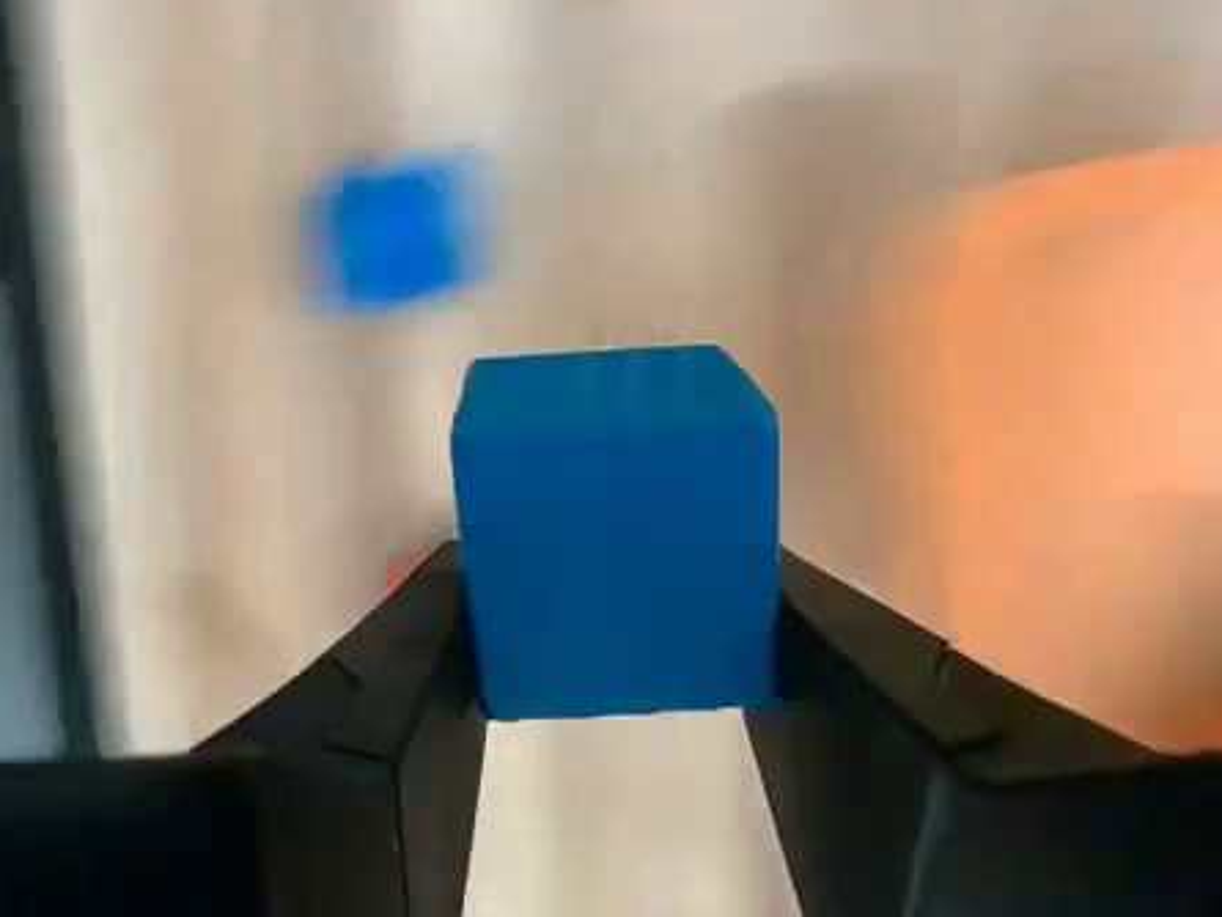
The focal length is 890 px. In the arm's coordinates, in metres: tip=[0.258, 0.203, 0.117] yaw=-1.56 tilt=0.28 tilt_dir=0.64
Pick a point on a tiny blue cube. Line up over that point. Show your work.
Tiny blue cube: pixel (616, 525)
Spot straight below the gripper: (622, 578)
Gap right in the picture ≈ 0.001 m
Gap up in the picture ≈ 0.013 m
Picture right, in the arm's axes = (cos(yaw), sin(yaw)) = (cos(-1.56), sin(-1.56)) = (0.011, -1.000)
Picture up, in the arm's axes = (-sin(yaw), cos(yaw)) = (1.000, 0.011)
Move = gap right · picture right + gap up · picture up = 0.001 · (0.011, -1.000) + 0.013 · (1.000, 0.011) = (0.013, -0.001) m
Target = tip + move = (0.258, 0.203) + (0.013, -0.001) = (0.271, 0.202) m
Length of the move = √(0.013² + (-0.001)²) = 0.013 m
Lined up already (within 0.02 m)? 0.013 < 0.02, so yes
